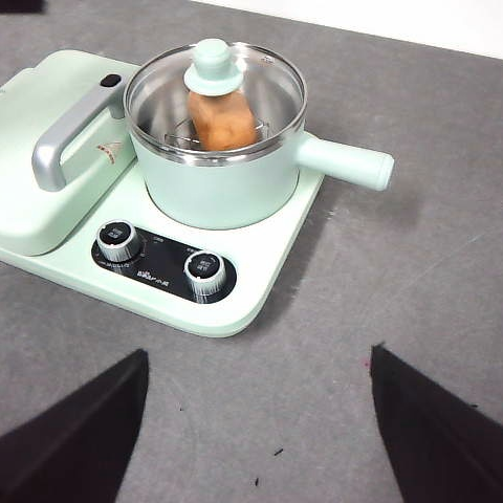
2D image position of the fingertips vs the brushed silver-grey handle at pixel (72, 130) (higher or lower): Lower.
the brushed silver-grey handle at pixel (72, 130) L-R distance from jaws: Left 15.9 cm.
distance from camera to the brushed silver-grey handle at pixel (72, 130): 40.7 cm.
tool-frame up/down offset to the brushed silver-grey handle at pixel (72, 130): Up 2.1 cm.
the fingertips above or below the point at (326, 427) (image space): Above.
